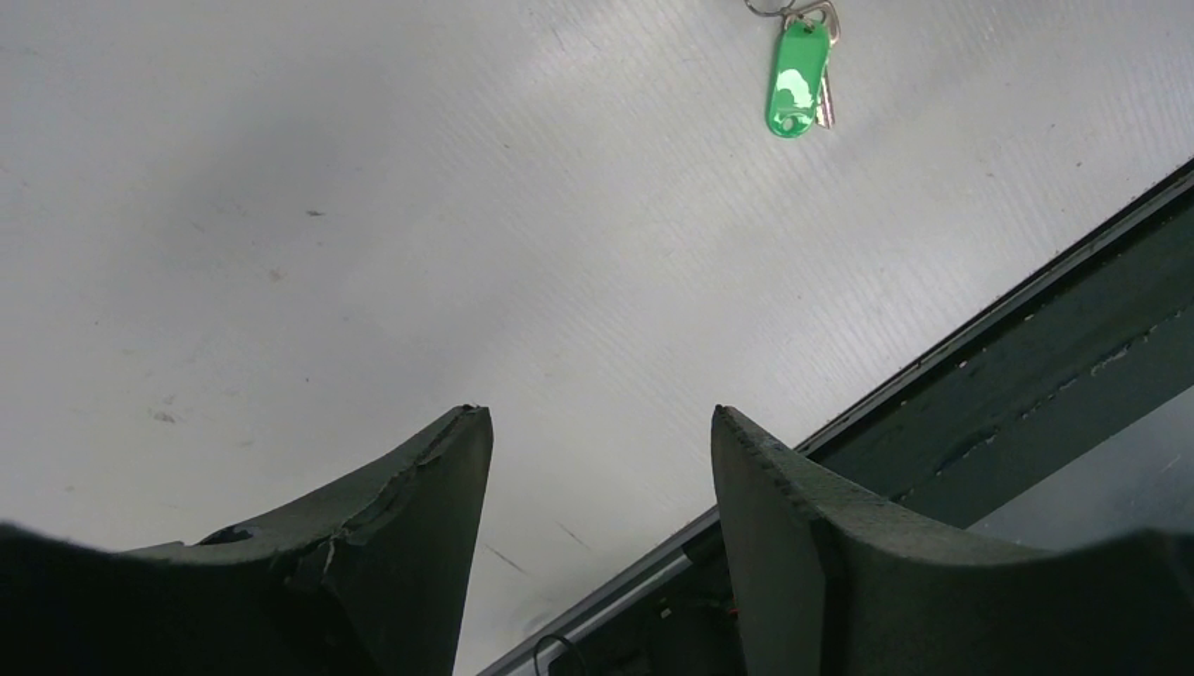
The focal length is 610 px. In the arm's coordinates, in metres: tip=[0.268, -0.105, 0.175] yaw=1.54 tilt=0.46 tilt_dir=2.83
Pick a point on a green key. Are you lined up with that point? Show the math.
Green key: pixel (801, 52)
Where the gripper would land: (557, 245)
Gap right in the image ≈ 0.105 m
Gap up in the image ≈ 0.083 m
Image right, in the arm's axes = (cos(yaw), sin(yaw)) = (cos(1.54), sin(1.54)) = (0.031, 1.000)
Image up, in the arm's axes = (-sin(yaw), cos(yaw)) = (-1.000, 0.031)
Move = gap right · image right + gap up · image up = 0.105 · (0.031, 1.000) + 0.083 · (-1.000, 0.031) = (-0.080, 0.108) m
New position = tip + move = (0.268, -0.105) + (-0.080, 0.108) = (0.188, 0.003) m
Length of the move = √((-0.080)² + 0.108²) = 0.134 m
Lined up (within 0.02 m)? 0.134 ≥ 0.02, so no
